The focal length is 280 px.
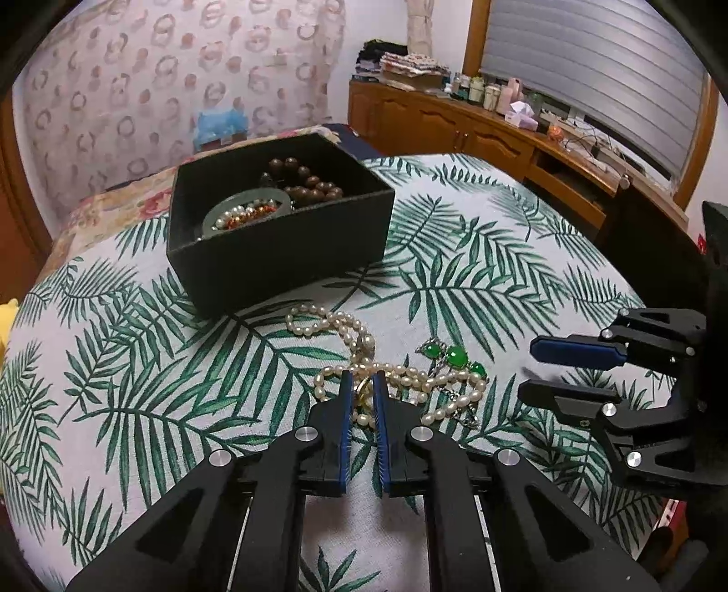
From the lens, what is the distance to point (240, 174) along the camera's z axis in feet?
0.665

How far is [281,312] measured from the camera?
0.532 feet

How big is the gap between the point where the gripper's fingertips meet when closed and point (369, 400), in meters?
0.010

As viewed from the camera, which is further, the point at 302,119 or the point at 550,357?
the point at 302,119

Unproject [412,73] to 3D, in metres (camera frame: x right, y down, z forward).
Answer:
(0.277, -1.340, 1.150)

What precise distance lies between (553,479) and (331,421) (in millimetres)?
131

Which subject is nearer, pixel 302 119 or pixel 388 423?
pixel 388 423

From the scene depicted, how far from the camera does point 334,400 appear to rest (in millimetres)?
101

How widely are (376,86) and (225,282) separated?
1.966m

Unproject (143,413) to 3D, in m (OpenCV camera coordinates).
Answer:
(-0.122, 0.057, 0.111)

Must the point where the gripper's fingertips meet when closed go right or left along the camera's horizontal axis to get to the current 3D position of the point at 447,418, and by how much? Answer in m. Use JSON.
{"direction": "right", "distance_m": 0.043}

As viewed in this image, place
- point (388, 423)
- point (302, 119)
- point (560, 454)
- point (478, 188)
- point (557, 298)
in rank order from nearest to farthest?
point (388, 423), point (560, 454), point (557, 298), point (478, 188), point (302, 119)

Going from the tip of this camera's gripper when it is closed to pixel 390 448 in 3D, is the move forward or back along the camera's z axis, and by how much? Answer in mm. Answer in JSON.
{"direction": "back", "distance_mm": 54}

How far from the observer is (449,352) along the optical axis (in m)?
0.153

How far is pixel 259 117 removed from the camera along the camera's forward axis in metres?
1.498

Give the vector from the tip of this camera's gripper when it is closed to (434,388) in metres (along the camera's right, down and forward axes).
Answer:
(0.038, 0.007, 0.010)

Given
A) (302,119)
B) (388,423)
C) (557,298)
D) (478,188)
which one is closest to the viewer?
(388,423)

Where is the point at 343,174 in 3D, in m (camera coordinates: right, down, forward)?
(-0.015, -0.104, 0.196)

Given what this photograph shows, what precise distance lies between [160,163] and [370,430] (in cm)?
209.3

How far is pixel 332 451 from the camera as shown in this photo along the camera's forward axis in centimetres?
7.6

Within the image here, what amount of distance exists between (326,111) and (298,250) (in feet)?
6.972

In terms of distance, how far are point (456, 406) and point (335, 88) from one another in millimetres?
2264

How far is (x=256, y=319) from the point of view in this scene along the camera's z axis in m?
0.157

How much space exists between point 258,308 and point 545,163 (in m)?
1.293

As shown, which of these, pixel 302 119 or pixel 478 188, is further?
pixel 302 119

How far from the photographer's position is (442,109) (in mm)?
1147

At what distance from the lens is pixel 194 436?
0.364 feet
